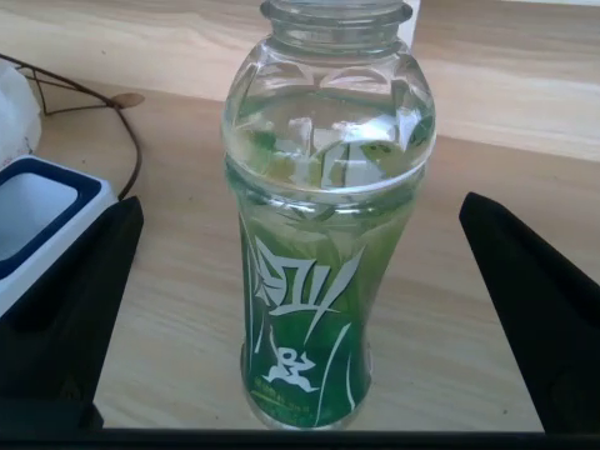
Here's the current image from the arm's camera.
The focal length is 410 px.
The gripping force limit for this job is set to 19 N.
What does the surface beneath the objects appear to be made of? It appears to be made of wood or a wood-grained material.
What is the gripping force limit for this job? 19 N.
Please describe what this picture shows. A clear bottle with a green label and white markings stands on a pale wood-grained surface between two black gripper fingers, with a partly visible white and dark blue object and a dark cable at the left.
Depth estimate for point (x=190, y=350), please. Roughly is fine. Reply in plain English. The depth is 246 millimetres.
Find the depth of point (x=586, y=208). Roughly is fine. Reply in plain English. Roughly 355 millimetres from the viewpoint.
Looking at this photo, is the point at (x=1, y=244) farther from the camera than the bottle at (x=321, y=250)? yes
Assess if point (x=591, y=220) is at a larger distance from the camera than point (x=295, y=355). yes
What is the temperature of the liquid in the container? The temperature of the liquid cannot be determined from the photo.
